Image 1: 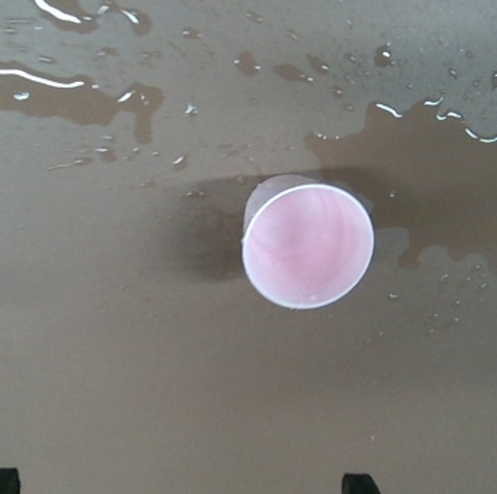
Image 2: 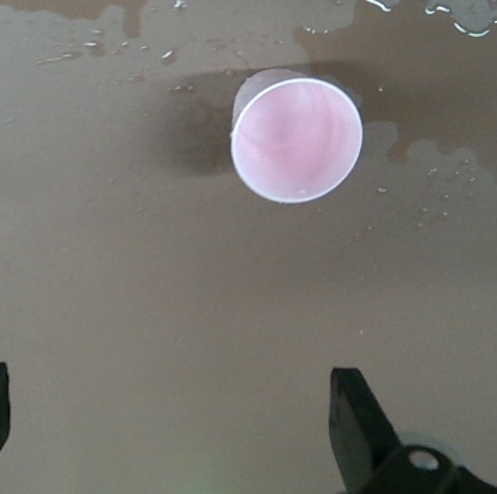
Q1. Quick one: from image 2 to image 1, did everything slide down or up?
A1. down

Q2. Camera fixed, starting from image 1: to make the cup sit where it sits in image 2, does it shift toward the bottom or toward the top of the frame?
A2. toward the top

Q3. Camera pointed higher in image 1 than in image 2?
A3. yes

